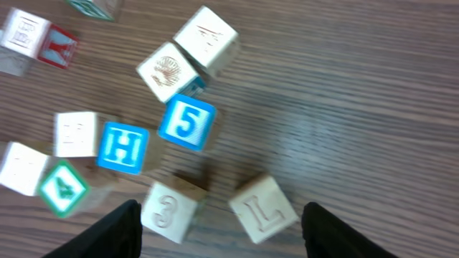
**Question:** How wide is the pale cube seen at column 208, row 38, for grasping purposes (centimeters)?
**Answer:** 3.9

**Question:** How wide must the gripper open to fit around the white cube seen at column 260, row 205 (centimeters)?
**Answer:** 3.0

